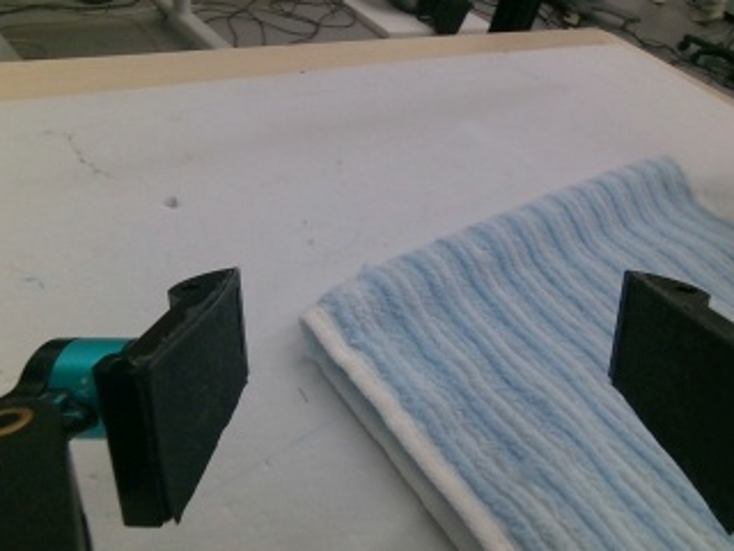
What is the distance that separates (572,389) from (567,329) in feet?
0.099

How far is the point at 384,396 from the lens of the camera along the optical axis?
0.530ft

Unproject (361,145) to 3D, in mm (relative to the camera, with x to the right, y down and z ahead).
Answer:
(-3, -70, 268)

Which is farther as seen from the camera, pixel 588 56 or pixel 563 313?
pixel 588 56

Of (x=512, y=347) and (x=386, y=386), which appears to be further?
(x=512, y=347)

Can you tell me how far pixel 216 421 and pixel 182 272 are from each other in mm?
111

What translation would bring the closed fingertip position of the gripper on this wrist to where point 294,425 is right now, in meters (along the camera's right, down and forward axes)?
(-0.034, 0.038, 0.036)

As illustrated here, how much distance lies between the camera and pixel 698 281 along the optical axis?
24.7 cm

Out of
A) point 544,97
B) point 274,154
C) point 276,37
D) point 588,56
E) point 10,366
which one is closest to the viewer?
point 10,366

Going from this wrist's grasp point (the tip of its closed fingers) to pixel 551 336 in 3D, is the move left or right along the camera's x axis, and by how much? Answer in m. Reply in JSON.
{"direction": "right", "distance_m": 0.062}

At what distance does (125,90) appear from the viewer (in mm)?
257

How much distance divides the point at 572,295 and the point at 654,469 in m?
0.079

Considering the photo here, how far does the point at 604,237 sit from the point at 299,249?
160 mm

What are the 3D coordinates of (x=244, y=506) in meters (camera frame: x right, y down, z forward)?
(-0.032, 0.061, 0.131)

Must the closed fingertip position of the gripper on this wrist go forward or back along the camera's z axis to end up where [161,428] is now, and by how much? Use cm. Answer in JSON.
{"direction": "back", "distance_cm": 4.8}

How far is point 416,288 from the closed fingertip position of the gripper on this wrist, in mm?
86

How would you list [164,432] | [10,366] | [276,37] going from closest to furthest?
[164,432]
[10,366]
[276,37]

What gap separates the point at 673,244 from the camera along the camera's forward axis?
10.44 inches

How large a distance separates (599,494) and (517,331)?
6.5cm

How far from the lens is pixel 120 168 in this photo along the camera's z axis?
8.43 inches

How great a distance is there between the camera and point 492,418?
165 millimetres

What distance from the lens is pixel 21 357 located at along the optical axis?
147mm

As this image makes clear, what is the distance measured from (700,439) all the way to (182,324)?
8.0 centimetres

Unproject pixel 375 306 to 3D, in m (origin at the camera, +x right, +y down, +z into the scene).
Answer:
(0.003, 0.012, 0.188)

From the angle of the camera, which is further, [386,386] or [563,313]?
[563,313]

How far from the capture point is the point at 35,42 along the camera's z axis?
1487mm

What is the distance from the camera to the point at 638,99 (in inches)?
16.39
